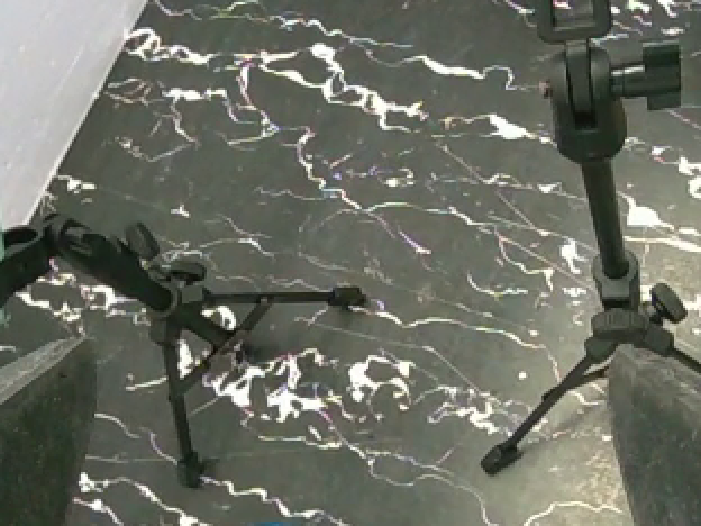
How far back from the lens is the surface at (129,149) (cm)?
About 70 cm.
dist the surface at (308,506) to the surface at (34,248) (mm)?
About 239 mm.
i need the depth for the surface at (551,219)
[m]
About 0.56 m.
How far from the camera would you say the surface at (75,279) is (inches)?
About 26 in.
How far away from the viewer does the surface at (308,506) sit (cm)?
About 54 cm.
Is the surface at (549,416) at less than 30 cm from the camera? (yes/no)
No.
